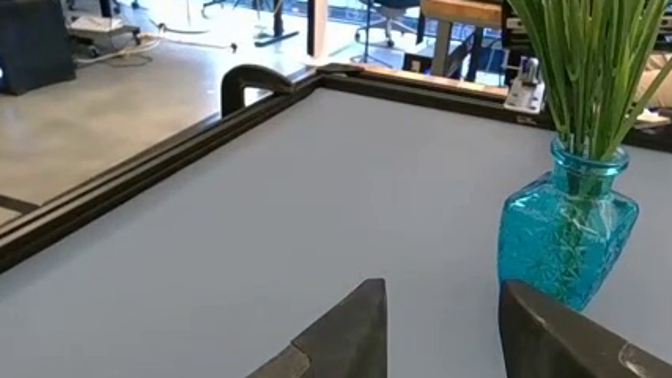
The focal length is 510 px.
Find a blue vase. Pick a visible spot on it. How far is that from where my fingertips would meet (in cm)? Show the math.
Where the fingertips would meet: at (444, 305), depth ≈ 11.0 cm
Blue vase: at (565, 227), depth ≈ 30.0 cm
Forward = object depth − fingertip depth = 30.0 − 11.0 = 19.0 cm
Right of the fingertips ≈ 8.9 cm
Down from the fingertips ≈ -1.2 cm
Distance = √(forward² + right² + down²) = √(19.0² + 8.9² + (-1.2)²) = 21.0 cm
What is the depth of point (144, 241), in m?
0.396
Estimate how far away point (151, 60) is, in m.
3.840
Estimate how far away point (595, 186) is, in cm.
29.8
